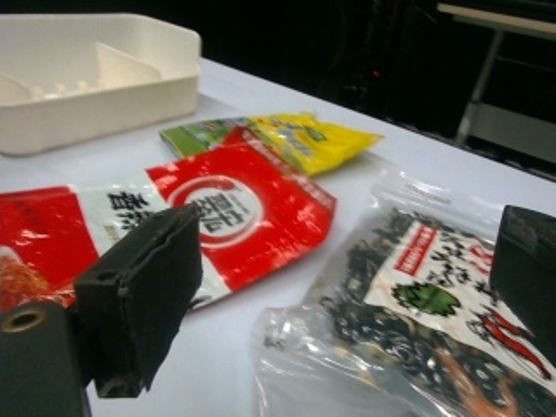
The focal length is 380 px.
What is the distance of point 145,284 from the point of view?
0.071m

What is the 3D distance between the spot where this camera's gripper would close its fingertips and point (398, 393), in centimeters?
8.9

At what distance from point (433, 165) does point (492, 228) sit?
132mm

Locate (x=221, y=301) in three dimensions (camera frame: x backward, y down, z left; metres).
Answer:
(-0.234, 0.057, 0.034)

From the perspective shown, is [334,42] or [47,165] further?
[334,42]

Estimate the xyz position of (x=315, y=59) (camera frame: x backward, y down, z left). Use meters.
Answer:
(-1.553, -0.615, -0.157)

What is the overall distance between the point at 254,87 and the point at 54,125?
0.323m

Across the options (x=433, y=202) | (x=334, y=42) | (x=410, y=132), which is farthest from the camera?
(x=334, y=42)

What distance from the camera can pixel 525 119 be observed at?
1509mm

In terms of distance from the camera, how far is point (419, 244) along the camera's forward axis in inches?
10.01

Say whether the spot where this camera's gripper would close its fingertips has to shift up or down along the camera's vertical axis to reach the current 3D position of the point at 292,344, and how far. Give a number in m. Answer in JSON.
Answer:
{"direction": "down", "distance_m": 0.057}

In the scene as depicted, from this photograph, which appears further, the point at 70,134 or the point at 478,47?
the point at 478,47

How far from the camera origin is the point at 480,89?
1.543 meters

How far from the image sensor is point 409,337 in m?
0.178

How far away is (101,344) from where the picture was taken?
0.069 m

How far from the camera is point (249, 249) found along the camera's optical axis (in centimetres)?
25.3

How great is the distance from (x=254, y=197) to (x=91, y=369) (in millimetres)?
231

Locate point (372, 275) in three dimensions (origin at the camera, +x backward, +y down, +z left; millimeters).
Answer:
(-217, 39, -55)

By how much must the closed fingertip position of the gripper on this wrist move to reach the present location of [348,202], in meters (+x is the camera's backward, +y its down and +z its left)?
(-0.230, -0.012, -0.047)

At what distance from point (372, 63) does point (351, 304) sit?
72.17 inches

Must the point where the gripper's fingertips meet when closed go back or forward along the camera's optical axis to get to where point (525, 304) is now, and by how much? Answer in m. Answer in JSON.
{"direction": "back", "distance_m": 0.037}

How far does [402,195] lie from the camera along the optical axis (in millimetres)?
350

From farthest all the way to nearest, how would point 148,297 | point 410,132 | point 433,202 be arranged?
point 410,132 > point 433,202 > point 148,297

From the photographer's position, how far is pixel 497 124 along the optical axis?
159.4cm

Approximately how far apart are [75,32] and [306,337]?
0.457 metres

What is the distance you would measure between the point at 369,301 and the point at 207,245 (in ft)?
0.382
